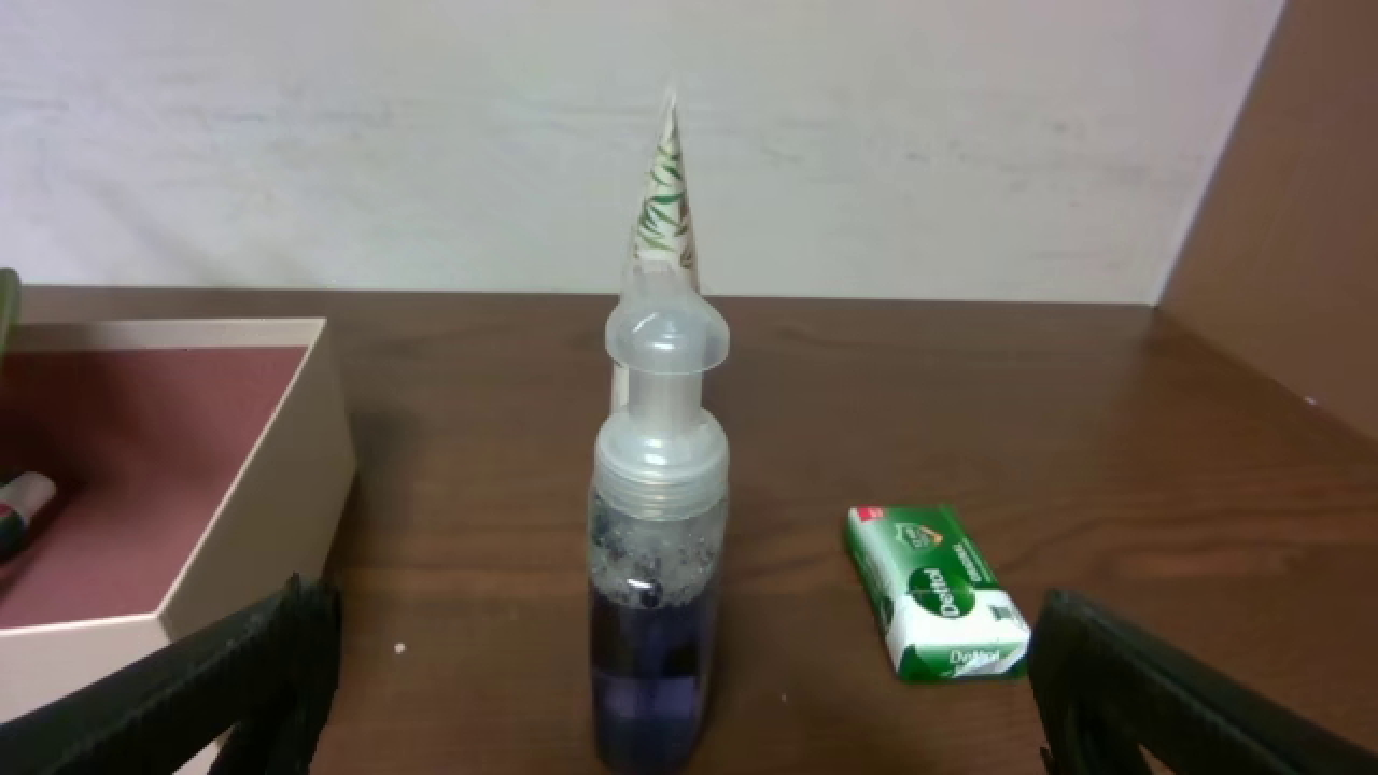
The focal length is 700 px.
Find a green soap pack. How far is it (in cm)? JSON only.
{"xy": [954, 627], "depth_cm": 28.1}
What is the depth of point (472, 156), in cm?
54.2
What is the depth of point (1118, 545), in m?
0.370
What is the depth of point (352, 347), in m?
0.505
